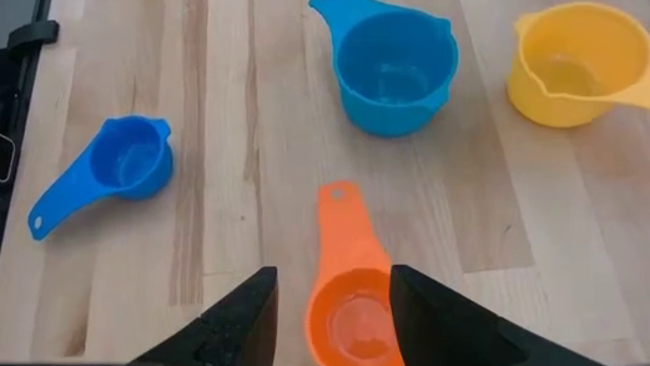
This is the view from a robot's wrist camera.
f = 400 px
### how far should the hand go to the side and up or down to be in front of the orange cup near (353,305)
I need it in centimeters.
right 2.9 / down 9.6

### How far ahead of the fingertips, in the direction they point, is the orange cup near (353,305) in centimeters?
13.4

